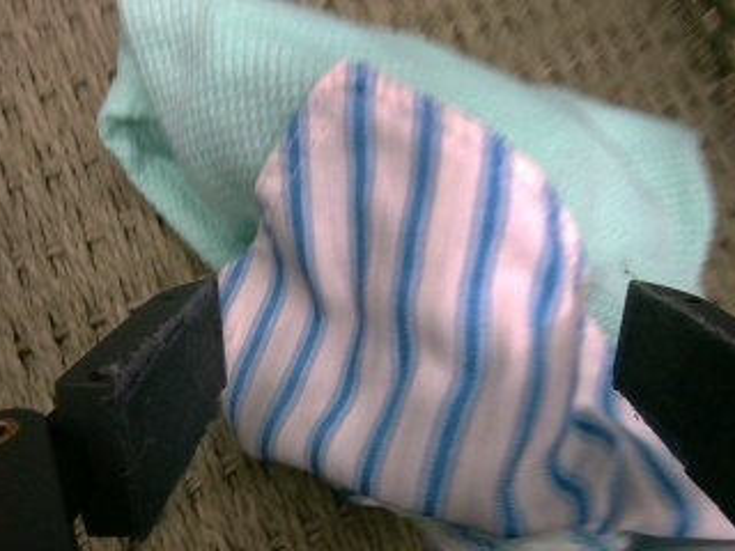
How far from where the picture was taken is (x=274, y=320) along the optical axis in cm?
9.7

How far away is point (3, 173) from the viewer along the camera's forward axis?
0.487 ft

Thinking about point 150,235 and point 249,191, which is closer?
point 249,191

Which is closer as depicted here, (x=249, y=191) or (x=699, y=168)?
(x=249, y=191)

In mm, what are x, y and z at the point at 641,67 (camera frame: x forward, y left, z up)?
(164, -92, 70)

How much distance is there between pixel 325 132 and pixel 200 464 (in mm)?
95

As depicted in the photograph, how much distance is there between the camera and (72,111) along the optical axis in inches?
6.10

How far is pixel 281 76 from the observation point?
10.6cm

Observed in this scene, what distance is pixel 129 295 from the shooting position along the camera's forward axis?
144 mm

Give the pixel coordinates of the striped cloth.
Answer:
(407, 334)

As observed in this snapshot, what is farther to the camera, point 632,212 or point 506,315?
point 632,212

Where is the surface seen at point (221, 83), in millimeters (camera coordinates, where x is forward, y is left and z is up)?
(109, 32, 42)

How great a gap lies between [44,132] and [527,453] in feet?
0.531

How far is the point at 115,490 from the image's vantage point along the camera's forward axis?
0.064 metres

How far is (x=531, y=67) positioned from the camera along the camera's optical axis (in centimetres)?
16.3

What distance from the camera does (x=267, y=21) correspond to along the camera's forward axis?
0.358ft

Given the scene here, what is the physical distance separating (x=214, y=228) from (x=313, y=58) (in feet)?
0.183
